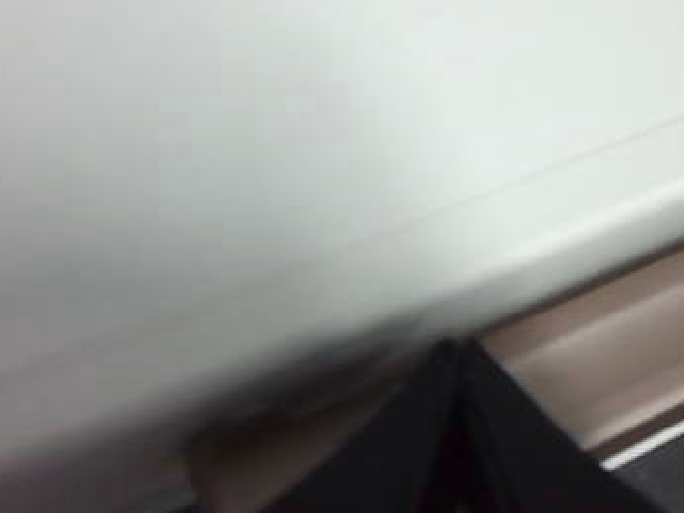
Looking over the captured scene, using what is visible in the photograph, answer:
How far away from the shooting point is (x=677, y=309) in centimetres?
14.2

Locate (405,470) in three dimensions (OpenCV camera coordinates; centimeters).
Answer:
(0.7, 2.2, 9.4)

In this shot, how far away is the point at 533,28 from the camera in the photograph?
159mm

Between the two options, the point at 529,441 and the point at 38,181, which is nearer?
the point at 529,441

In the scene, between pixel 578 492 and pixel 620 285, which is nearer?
pixel 578 492

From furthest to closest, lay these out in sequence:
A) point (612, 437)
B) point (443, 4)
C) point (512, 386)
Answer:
1. point (443, 4)
2. point (612, 437)
3. point (512, 386)

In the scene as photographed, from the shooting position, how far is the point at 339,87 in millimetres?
154

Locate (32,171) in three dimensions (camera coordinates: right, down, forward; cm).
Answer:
(-4.8, -1.4, 14.8)

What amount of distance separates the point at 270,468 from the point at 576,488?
55 millimetres

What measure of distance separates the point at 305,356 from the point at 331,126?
4.0 cm

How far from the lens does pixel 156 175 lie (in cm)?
14.6

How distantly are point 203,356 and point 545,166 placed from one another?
0.061 m

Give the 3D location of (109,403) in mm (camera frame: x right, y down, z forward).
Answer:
(-31, 20, 127)

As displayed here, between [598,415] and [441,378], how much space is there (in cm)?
3.3

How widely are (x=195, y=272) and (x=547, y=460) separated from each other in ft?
0.210

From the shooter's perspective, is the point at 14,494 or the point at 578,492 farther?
the point at 14,494

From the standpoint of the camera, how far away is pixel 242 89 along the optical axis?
15.5 centimetres

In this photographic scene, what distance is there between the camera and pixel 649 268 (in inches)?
5.80

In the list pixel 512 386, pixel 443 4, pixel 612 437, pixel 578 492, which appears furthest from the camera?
pixel 443 4

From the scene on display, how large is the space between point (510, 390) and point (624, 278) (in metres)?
0.047

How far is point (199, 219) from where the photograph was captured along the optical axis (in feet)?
0.465

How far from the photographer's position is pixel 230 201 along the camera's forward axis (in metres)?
0.143

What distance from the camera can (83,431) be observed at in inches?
4.97
